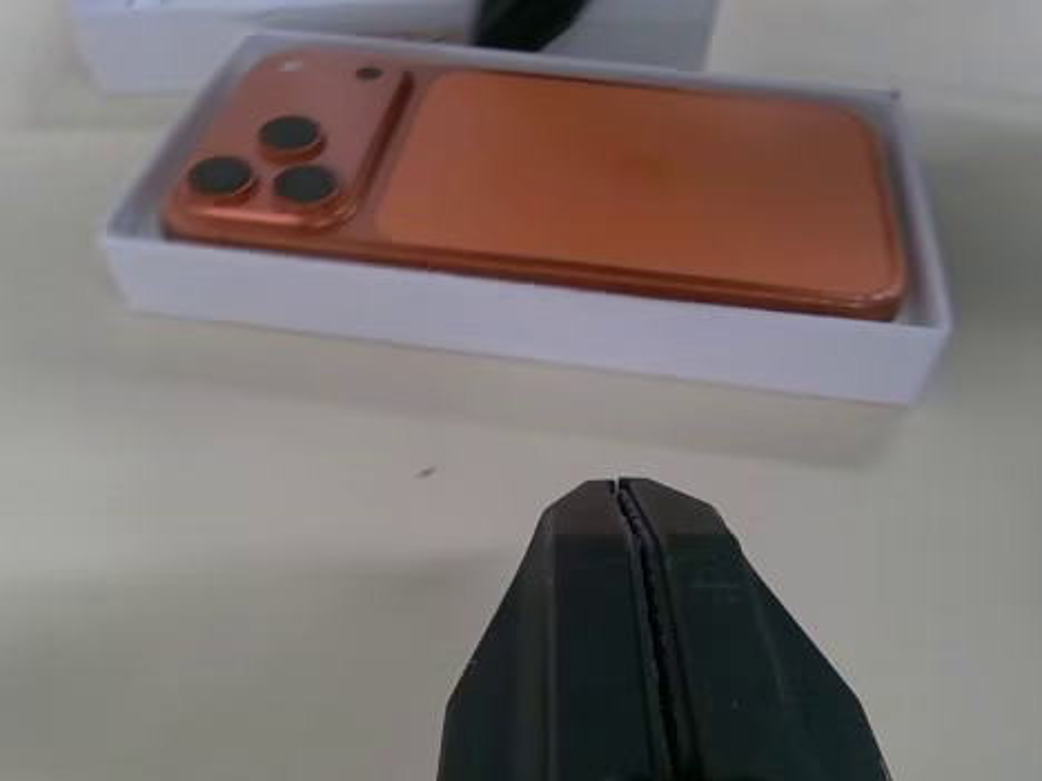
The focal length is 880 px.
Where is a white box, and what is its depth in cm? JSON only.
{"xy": [744, 348], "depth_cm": 16.5}
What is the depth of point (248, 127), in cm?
18.8
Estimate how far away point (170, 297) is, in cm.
17.3
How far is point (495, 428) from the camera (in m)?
0.161
